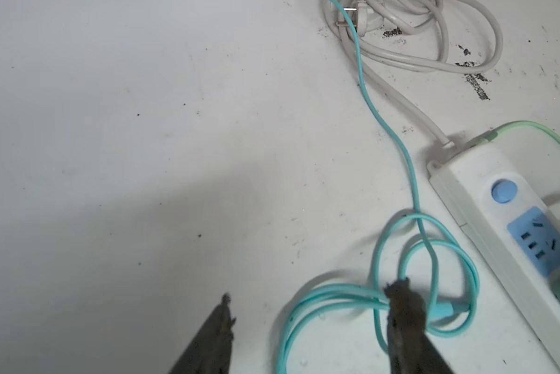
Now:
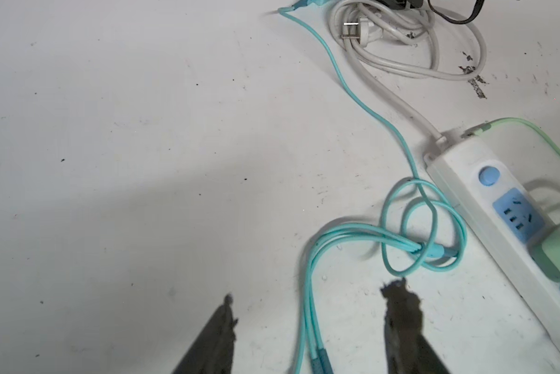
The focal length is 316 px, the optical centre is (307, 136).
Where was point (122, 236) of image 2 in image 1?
[32, 336]
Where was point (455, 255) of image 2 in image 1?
[467, 310]
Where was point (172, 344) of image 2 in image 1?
out of view
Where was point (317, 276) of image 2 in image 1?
[293, 361]
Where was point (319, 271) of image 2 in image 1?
[296, 353]
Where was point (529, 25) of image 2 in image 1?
[531, 8]
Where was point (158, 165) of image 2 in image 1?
[85, 228]
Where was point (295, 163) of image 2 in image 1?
[263, 207]
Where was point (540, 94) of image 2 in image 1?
[550, 89]
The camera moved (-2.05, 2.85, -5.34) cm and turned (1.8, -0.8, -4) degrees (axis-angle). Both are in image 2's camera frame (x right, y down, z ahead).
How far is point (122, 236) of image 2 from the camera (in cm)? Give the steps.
Same point in image 1: (32, 336)
Lens distortion: small, but non-square pixels can throw off triangulation
Depth by eye: about 21.7 cm
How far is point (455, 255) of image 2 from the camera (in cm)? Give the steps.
Same point in image 1: (467, 310)
Lens distortion: small, but non-square pixels can throw off triangulation
Depth by eye: about 25.2 cm
